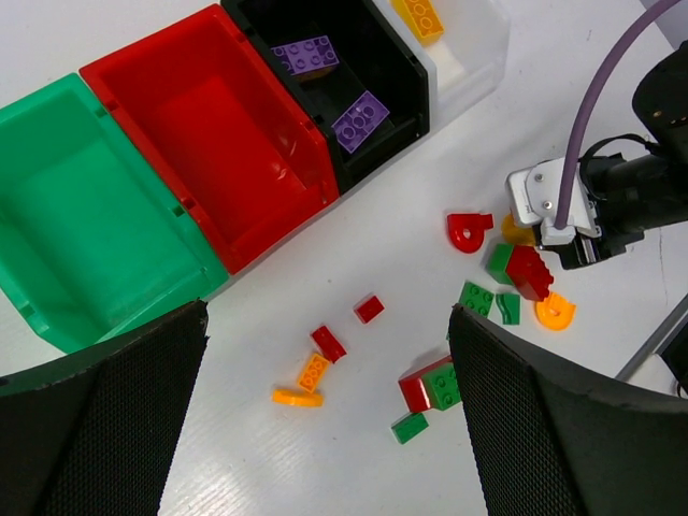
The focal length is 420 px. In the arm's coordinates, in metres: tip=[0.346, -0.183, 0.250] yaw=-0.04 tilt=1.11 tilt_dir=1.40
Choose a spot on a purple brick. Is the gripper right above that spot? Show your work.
Purple brick: at (361, 118)
Spot straight below the gripper: (270, 333)
Gap right in the picture ≈ 0.075 m
Gap up in the picture ≈ 0.207 m
Picture right, in the arm's axes = (cos(yaw), sin(yaw)) = (cos(-0.04), sin(-0.04)) = (0.999, -0.040)
Picture up, in the arm's axes = (-sin(yaw), cos(yaw)) = (0.040, 0.999)
Move = gap right × picture right + gap up × picture up = 0.075 × (0.999, -0.040) + 0.207 × (0.040, 0.999) = (0.083, 0.204) m
Target = tip + move = (0.346, -0.183) + (0.083, 0.204) = (0.429, 0.021) m
Length of the move = √(0.083² + 0.204²) = 0.220 m
Lined up (within 0.02 m)? 0.220 ≥ 0.02, so no
